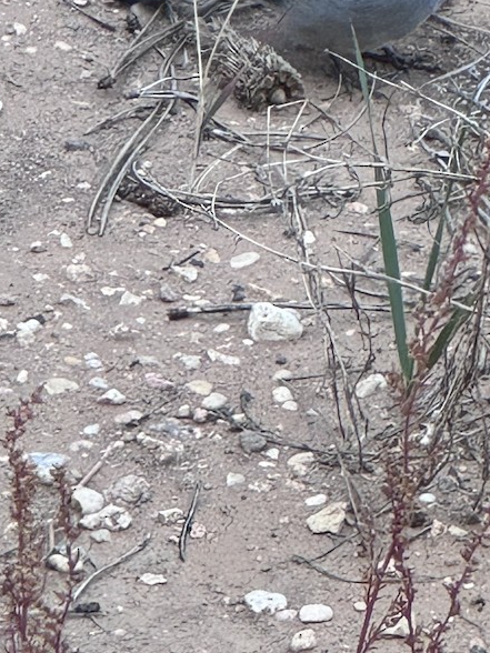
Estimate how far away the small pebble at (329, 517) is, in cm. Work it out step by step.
Endpoints: (306, 519), (346, 518)
True size ≈ 6.6 cm
Size in pixels = √((346 - 306)² + (519 - 518)²) = 40 px
Focal length ≈ 1750 px
Distance from the camera = focal length × true size / size in pixels = 1750 × 6.6 / 40 = 288.8 cm
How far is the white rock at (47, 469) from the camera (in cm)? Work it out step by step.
Endpoints: (26, 458), (68, 458)
True size ≈ 6.9 cm
Size in pixels = 68 - 26 = 42 px
Distance from the camera = focal length × true size / size in pixels = 1750 × 6.9 / 42 = 287.5 cm
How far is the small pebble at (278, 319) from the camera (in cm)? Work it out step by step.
Endpoints: (246, 325), (303, 325)
True size ≈ 10.5 cm
Size in pixels = 303 - 246 = 57 px
Distance from the camera = focal length × true size / size in pixels = 1750 × 10.5 / 57 = 322.4 cm
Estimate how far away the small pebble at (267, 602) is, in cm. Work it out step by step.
Endpoints: (243, 602), (287, 602)
True size ≈ 6.6 cm
Size in pixels = 287 - 243 = 44 px
Distance from the camera = focal length × true size / size in pixels = 1750 × 6.6 / 44 = 262.5 cm
